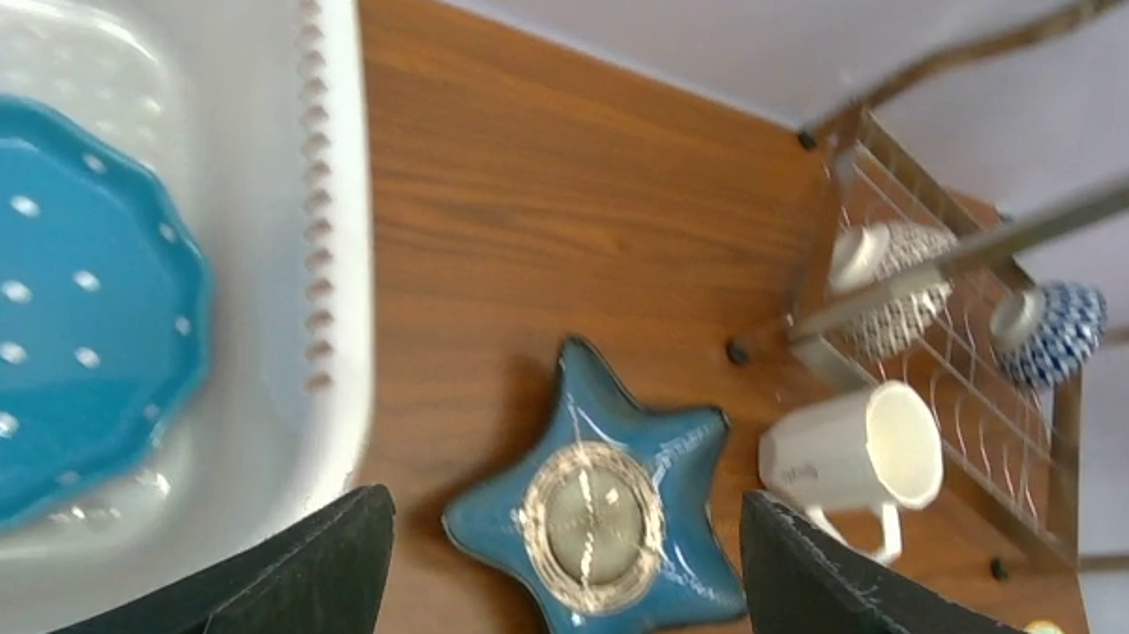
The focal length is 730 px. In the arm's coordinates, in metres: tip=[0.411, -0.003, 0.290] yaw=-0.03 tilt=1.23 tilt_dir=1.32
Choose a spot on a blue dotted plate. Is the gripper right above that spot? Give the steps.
Blue dotted plate: pixel (102, 284)
Spot straight below the gripper: (295, 572)
Offset right in the picture ≈ -0.106 m
Offset up in the picture ≈ 0.124 m
Picture right, in the arm's axes = (cos(yaw), sin(yaw)) = (cos(-0.03), sin(-0.03)) = (1.000, -0.030)
Picture up, in the arm's axes = (-sin(yaw), cos(yaw)) = (0.030, 1.000)
Move = offset right × picture right + offset up × picture up = -0.106 × (1.000, -0.030) + 0.124 × (0.030, 1.000) = (-0.102, 0.127) m
Goal = tip + move = (0.411, -0.003) + (-0.102, 0.127) = (0.309, 0.124) m
Length of the move = √((-0.102)² + 0.127²) = 0.163 m
Lined up (within 0.02 m)? 0.163 ≥ 0.02, so no
